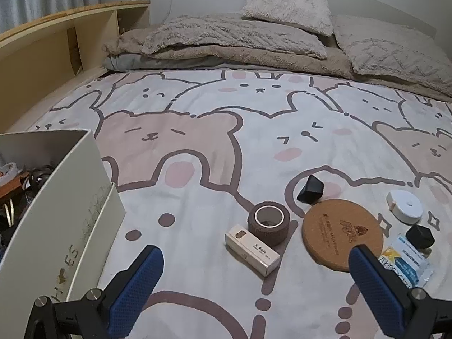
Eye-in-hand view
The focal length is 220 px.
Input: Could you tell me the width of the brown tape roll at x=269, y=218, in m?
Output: I'd put it at 0.045 m.
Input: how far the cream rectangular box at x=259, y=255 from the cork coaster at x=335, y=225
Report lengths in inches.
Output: Roughly 3.7 in in a straight line.
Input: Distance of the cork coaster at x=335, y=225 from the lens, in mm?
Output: I'd say 231 mm.
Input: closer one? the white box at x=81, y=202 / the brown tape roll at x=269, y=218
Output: The white box is closer.
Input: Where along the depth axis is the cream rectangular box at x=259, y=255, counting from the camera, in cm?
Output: The cream rectangular box at x=259, y=255 sits about 19.3 cm away.
